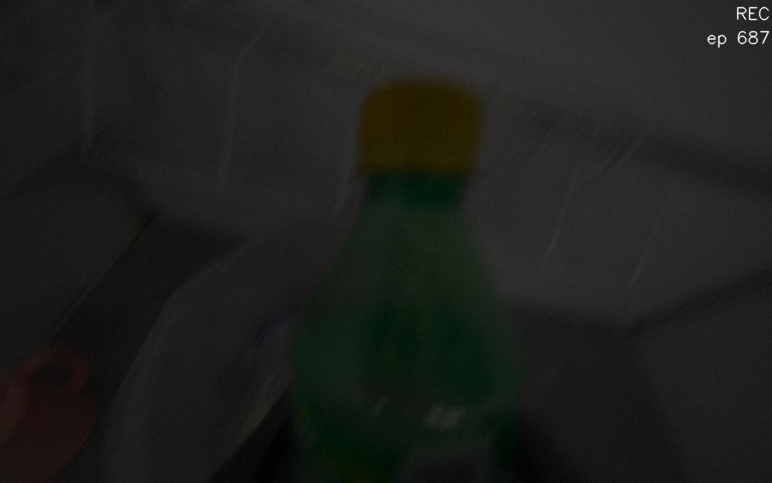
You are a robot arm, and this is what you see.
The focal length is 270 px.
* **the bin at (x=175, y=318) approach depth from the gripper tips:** 0.104 m
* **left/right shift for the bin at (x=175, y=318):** 0.166 m to the left
